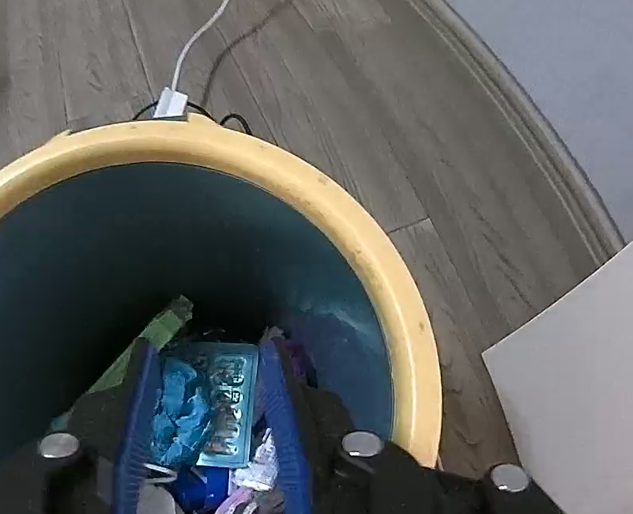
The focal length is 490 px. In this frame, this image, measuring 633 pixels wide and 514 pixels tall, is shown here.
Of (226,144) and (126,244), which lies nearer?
(226,144)

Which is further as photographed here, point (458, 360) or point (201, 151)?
point (458, 360)

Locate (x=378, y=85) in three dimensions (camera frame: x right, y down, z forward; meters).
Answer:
(0.084, -0.209, 0.576)

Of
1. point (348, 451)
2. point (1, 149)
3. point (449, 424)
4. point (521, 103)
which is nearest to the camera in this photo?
point (348, 451)

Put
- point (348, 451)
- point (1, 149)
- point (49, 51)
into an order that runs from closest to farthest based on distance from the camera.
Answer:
point (348, 451) < point (1, 149) < point (49, 51)

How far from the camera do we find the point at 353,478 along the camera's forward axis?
7.9 cm

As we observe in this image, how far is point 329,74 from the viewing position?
582 millimetres

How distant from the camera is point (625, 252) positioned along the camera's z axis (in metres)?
0.224

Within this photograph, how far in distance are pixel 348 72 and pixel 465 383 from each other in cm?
39.1

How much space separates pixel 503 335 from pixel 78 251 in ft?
1.272

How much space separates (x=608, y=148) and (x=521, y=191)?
0.134 metres

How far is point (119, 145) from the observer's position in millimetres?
217

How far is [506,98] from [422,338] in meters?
0.419

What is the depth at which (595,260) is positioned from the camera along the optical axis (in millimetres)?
447

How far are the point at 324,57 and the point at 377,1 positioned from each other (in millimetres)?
152

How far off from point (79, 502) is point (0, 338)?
223mm

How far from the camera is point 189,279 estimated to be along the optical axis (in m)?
0.319

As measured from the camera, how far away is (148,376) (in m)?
0.099

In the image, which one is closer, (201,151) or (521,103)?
(201,151)

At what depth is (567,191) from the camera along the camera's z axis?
0.462m

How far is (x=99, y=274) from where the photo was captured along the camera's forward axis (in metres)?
0.279

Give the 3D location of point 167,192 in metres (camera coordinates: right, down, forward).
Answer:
(-0.076, -0.033, 0.240)

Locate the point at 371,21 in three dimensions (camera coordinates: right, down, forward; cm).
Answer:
(8.9, -32.4, 62.5)
